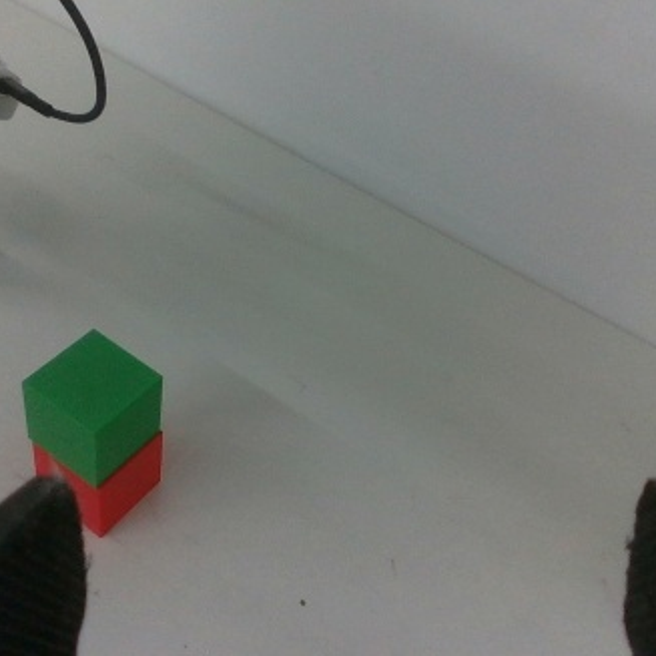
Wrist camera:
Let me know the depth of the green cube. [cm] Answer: roughly 46.2 centimetres
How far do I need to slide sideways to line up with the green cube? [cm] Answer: left by 11.8 centimetres
